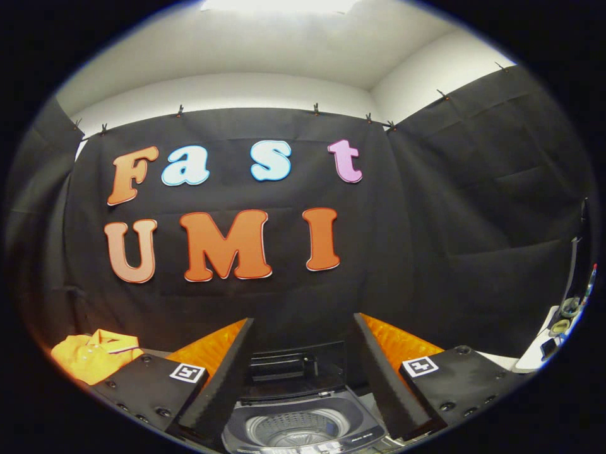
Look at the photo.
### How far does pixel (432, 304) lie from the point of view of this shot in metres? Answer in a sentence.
The camera's distance to pixel (432, 304) comes out to 0.889 metres.

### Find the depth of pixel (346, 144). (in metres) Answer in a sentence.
The distance between the lens and pixel (346, 144) is 1.069 metres.

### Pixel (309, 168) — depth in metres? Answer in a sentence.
The estimated depth of pixel (309, 168) from the camera is 0.976 metres.

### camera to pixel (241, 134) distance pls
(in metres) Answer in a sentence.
Pixel (241, 134) has a depth from the camera of 0.914 metres.

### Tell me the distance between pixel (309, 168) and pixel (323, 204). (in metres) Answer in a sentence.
Measured in 3D, the distance from pixel (309, 168) to pixel (323, 204) is 0.221 metres.

